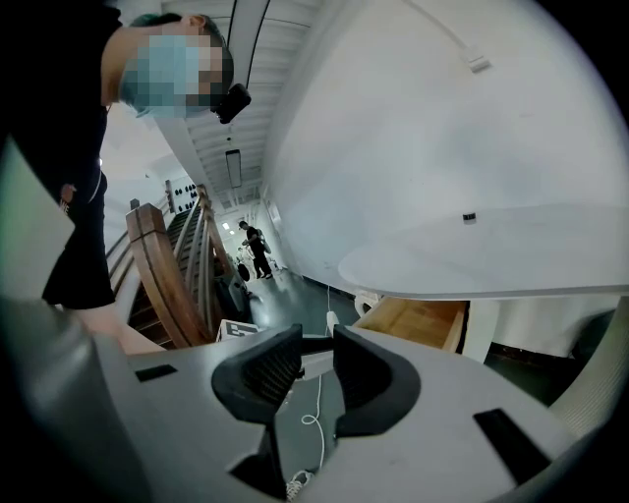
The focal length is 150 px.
Question: depth of the spot at pixel [186, 203]
In m, please. Digits only.
Answer: 4.59

Question: depth of the spot at pixel [325, 248]
In m, please. Digits only.
Answer: 1.68

Question: depth of the spot at pixel [191, 227]
In m, please. Digits only.
Answer: 1.23

Question: depth of the spot at pixel [300, 318]
In m, please. Digits only.
Answer: 1.56

Question: depth of the spot at pixel [406, 215]
In m, please. Digits only.
Answer: 0.73

